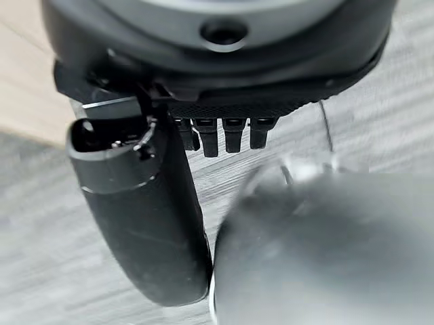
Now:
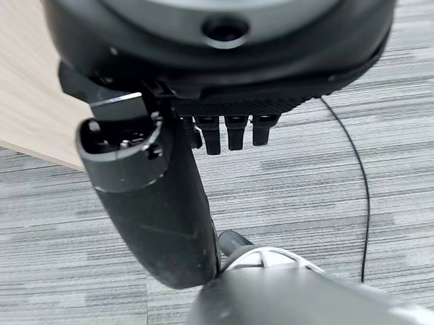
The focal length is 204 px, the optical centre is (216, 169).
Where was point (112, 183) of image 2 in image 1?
on the gripper
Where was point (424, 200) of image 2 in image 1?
[375, 84]
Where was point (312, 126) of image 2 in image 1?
hidden
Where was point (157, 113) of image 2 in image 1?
on the gripper
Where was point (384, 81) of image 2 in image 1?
out of view
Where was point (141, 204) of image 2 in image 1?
on the gripper
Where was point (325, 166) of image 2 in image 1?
hidden
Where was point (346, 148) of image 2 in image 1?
hidden
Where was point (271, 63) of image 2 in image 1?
on the gripper
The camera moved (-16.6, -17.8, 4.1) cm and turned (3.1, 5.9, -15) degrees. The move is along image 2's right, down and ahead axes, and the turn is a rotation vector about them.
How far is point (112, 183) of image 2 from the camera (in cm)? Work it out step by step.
Match in image 1: it moves with the camera, so can't triangulate
Estimated depth ≈ 6.9 cm
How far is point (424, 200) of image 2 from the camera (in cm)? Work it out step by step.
Match in image 1: (375, 84)
Lens distortion: small
Corrected for the turn = (375, 84) rotated by (-3.1, -5.9, 15) degrees = (355, 139)
Parallax in x = 355 − 424 = -69 px
Pixels from centre = 355 − 216 = 139 px
Depth = (focal length × move right − pixels from centre × move ahead) / parallax = (204 × (-16.6) − 139 × 4.1) / (-69) = (-3386.4 − 569.9) / (-69) = -3956.3 / (-69) = 57.3 cm
